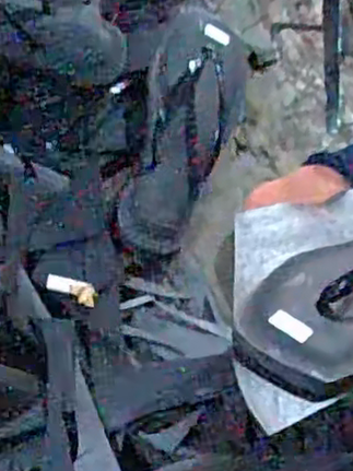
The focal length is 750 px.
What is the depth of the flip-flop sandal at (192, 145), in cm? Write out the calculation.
Edges: (213, 14), (158, 256)
True span: about 23.1 cm
Span in pixels = sqrt((213 - 158)^2 + (256 - 14)^2) = 248 px
Depth = focal length * true span / span in pixels = 750 * 23.1 / 248 = 69.9 cm
